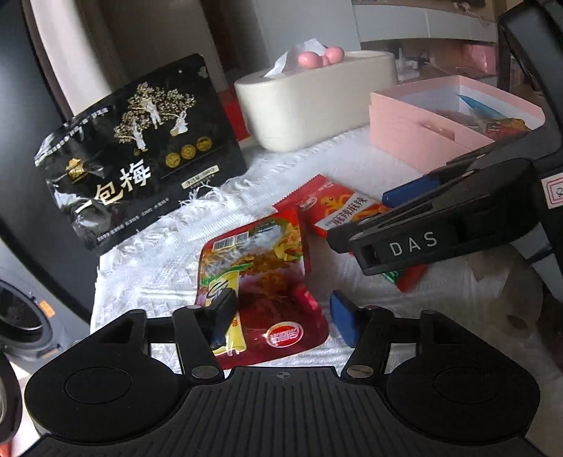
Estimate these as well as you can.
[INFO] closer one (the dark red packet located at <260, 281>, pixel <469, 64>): The dark red packet located at <260, 281>
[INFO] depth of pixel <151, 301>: 0.200 metres
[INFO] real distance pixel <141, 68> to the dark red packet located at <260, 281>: 0.774 metres
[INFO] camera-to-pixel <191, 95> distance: 0.257 metres
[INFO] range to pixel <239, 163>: 0.307 metres
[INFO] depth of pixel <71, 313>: 0.570 metres
